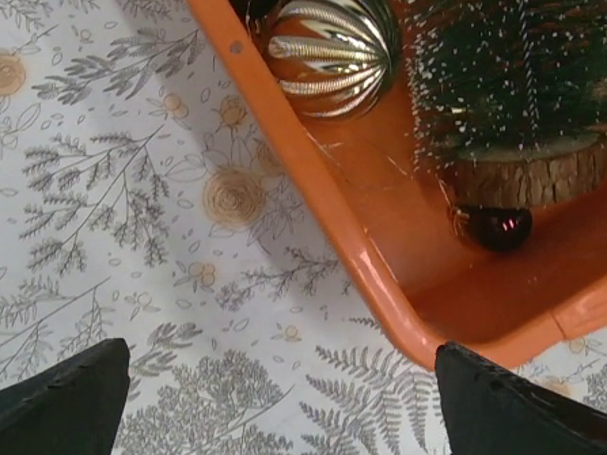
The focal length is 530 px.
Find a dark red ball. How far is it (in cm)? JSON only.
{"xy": [499, 226], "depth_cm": 32.4}
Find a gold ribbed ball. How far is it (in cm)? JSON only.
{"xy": [332, 49], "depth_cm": 27.2}
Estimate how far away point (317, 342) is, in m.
0.343
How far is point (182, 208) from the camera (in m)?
0.334
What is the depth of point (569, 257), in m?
0.285
